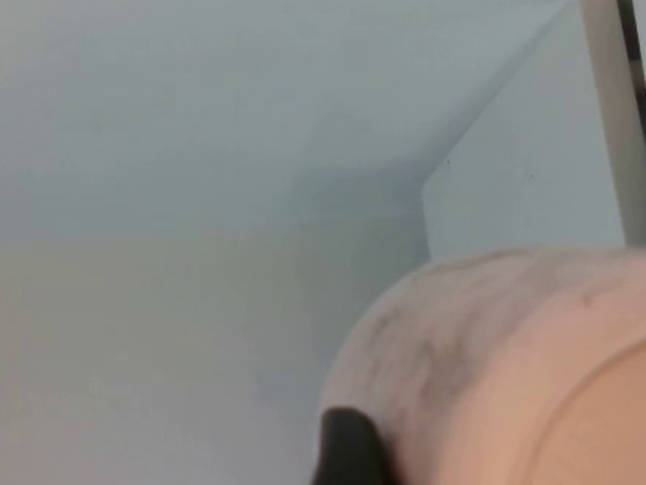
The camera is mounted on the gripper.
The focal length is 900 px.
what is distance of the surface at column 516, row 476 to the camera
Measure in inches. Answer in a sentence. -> Measured from the camera, the surface at column 516, row 476 is 4 inches away.
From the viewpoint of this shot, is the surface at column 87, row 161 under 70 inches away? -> yes
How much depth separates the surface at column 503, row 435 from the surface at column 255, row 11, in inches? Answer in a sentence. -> With the surface at column 503, row 435 set to zero depth, the surface at column 255, row 11 sits at 26 inches.
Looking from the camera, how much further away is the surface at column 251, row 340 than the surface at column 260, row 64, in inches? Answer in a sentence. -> In this image, the surface at column 251, row 340 is behind the surface at column 260, row 64 by roughly 27 inches.
